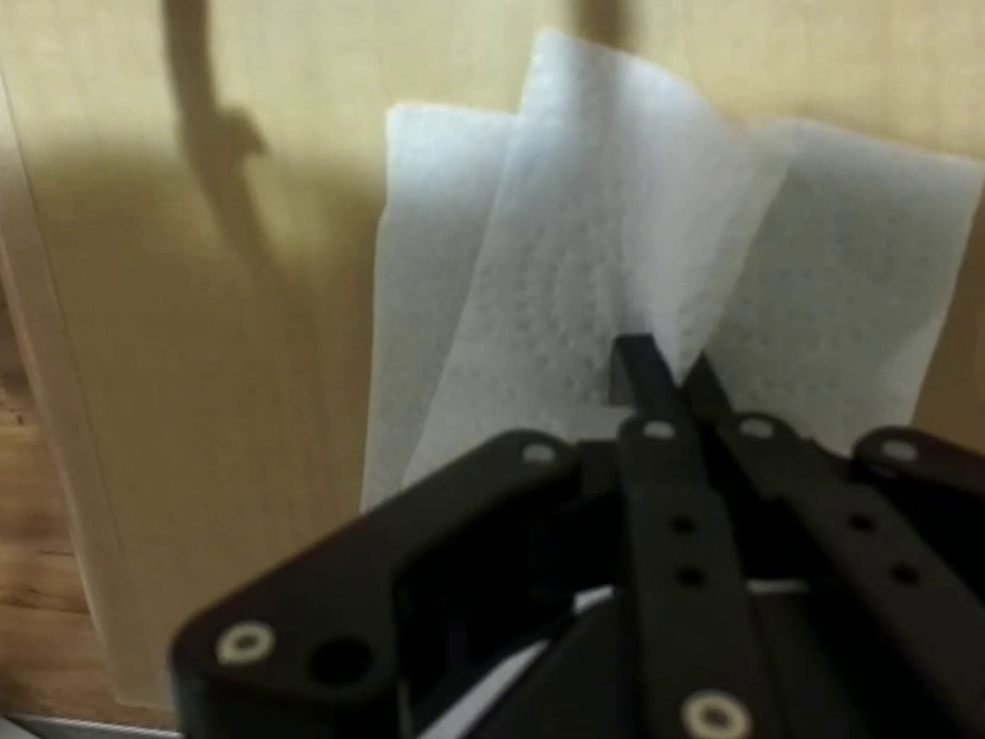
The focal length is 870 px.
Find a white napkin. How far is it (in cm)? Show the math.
Location: (621, 187)
Edges: (377, 265), (948, 296)
Apparent size = sqrt((948 - 377)^2 + (296 - 265)^2) = 572 px
True size: about 11.1 cm
Distance = focal length * true size / apparent size = 870 * 11.1 / 572 = 16.9 cm
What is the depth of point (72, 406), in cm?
21.8
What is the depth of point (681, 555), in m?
0.092
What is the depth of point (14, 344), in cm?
115.9
